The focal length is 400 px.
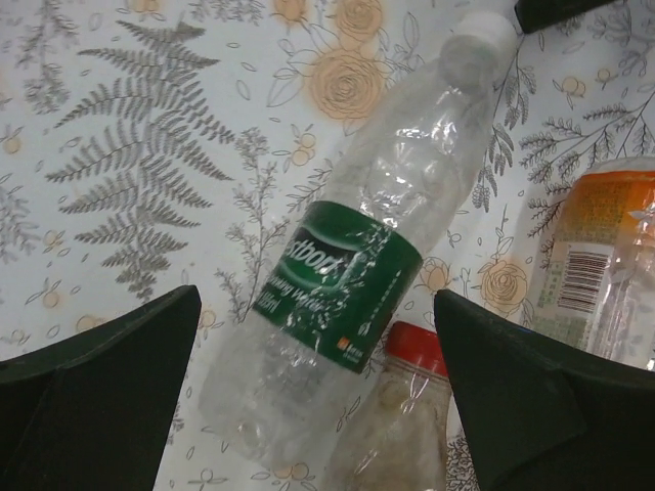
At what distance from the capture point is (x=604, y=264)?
0.171 m

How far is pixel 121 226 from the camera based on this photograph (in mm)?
220

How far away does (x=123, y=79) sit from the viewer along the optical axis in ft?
0.728

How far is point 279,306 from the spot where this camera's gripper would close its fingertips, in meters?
0.014

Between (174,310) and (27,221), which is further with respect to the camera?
(27,221)

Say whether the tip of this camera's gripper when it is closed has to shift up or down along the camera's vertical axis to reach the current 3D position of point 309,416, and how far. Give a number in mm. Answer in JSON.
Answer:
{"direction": "down", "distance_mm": 47}

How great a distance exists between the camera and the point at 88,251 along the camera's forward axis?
21.9cm

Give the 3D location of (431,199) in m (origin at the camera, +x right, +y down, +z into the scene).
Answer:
(0.046, -0.020, 0.164)

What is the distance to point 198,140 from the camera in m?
0.222

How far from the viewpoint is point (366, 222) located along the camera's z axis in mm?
153

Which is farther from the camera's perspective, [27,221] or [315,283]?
[27,221]

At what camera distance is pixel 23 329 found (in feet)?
0.714

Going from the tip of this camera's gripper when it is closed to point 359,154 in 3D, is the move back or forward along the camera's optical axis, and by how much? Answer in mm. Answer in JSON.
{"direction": "forward", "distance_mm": 26}

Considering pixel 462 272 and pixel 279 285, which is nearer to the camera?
pixel 279 285

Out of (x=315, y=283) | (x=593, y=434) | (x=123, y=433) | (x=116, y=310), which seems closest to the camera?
(x=593, y=434)

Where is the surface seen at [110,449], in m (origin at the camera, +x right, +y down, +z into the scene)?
(-0.047, 0.045, 0.089)

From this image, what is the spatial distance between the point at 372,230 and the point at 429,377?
0.259ft

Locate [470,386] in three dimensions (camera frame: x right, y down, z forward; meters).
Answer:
(0.043, 0.039, 0.114)

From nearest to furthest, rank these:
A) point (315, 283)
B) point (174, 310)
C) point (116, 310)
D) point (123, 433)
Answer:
point (123, 433) → point (174, 310) → point (315, 283) → point (116, 310)

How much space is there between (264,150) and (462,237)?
0.120 m

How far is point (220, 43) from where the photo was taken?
0.223 metres

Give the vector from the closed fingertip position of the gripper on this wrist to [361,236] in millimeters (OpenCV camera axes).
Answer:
(17, -23, 2)

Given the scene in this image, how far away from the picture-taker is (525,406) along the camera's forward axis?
8.4 centimetres

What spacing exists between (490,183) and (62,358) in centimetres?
21.4

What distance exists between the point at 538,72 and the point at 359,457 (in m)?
0.228

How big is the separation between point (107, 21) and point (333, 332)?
0.215 metres
